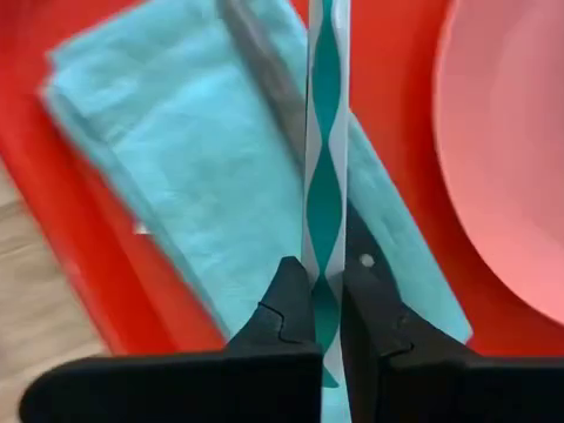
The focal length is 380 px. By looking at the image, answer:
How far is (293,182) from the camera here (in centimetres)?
19.2

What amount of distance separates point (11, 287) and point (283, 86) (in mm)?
167

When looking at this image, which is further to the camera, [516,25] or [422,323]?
[516,25]

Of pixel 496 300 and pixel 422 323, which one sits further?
pixel 496 300

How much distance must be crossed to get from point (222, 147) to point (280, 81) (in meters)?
0.04

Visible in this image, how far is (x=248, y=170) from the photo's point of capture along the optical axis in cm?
19.0

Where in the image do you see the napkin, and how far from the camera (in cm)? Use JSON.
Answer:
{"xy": [192, 200], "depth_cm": 18.9}

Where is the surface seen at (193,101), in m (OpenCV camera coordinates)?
(-0.042, -0.053, 0.184)

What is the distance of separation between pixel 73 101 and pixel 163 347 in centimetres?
12.5

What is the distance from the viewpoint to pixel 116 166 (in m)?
0.18

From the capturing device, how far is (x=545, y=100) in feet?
0.66

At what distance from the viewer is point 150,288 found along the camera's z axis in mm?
196

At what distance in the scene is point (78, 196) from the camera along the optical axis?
186 millimetres

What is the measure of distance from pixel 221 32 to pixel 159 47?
0.098 feet

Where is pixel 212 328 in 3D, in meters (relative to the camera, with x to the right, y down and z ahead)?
(-0.036, 0.061, 0.198)

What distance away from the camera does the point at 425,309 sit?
0.20 metres

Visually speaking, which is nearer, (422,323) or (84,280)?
(422,323)

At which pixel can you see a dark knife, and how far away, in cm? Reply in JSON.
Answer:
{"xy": [262, 71], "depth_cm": 18.6}

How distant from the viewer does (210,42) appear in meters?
0.18
